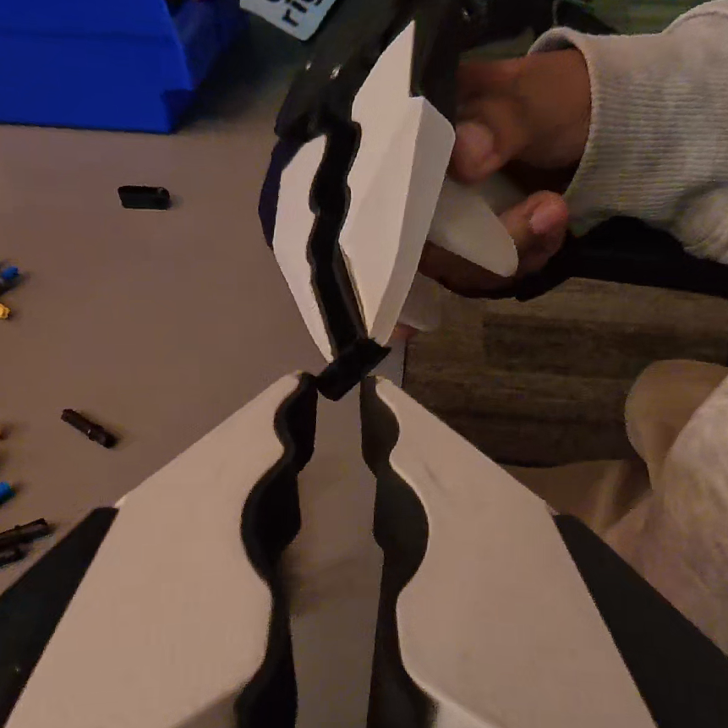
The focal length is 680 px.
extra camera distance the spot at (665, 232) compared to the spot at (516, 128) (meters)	0.074
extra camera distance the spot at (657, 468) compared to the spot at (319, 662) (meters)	0.086
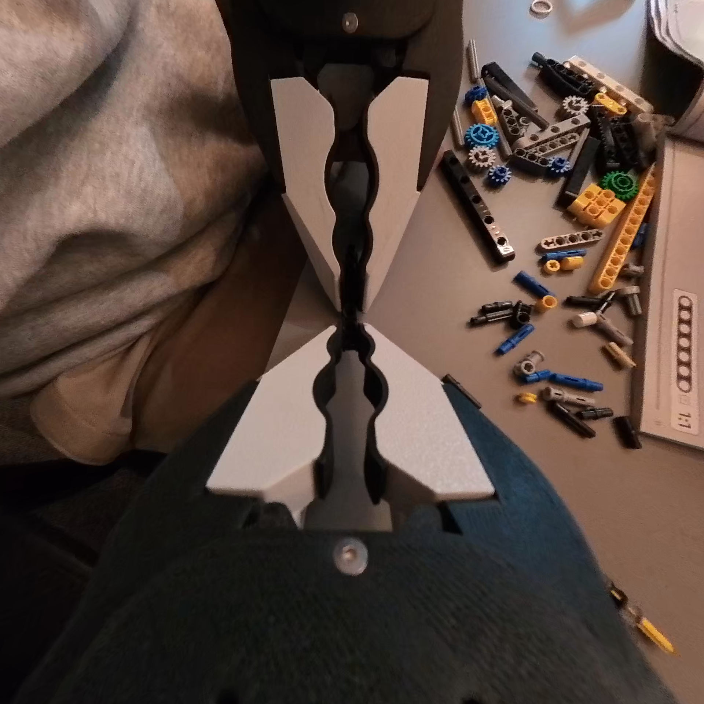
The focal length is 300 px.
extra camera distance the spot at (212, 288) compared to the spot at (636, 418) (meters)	0.055
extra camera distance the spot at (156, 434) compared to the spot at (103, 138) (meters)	0.117
